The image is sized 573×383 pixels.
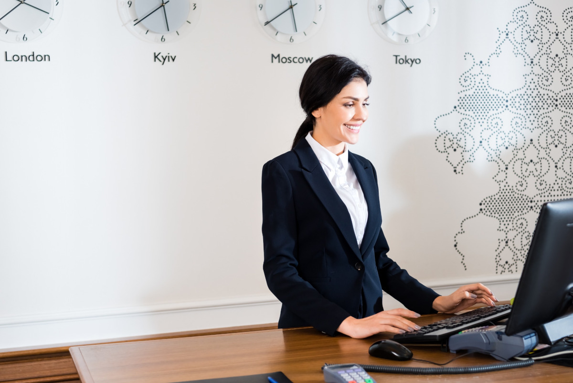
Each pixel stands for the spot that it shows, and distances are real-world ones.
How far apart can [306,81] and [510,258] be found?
7.55 feet

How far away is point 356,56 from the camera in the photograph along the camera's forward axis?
322cm

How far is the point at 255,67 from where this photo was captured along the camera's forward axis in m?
3.07

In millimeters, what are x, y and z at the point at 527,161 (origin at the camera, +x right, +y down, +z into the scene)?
(1573, -196, 3516)

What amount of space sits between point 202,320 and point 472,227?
1.79 m

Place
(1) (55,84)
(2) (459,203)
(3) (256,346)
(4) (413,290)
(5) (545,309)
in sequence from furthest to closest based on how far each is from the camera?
(2) (459,203) → (1) (55,84) → (4) (413,290) → (3) (256,346) → (5) (545,309)

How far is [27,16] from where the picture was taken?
2.71 m

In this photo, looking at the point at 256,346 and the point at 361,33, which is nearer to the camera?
the point at 256,346

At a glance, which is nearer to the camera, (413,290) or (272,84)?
(413,290)

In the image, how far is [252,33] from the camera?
120 inches

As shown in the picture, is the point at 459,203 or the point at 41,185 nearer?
the point at 41,185

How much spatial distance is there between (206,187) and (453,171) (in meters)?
1.57

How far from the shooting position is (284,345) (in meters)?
1.47

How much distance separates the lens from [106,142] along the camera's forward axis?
2.87 m

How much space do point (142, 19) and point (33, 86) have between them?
661 mm

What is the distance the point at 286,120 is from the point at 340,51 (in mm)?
521

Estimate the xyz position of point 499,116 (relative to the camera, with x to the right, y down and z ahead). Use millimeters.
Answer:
(1366, -480, 3455)

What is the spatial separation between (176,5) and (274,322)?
187 cm

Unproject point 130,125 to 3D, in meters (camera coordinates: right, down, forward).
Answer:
(-0.84, -0.36, 2.90)

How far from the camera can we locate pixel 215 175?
3033 millimetres

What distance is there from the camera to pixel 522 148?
3502mm

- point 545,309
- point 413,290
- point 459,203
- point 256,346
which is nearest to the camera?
point 545,309

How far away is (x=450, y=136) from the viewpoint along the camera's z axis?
339cm
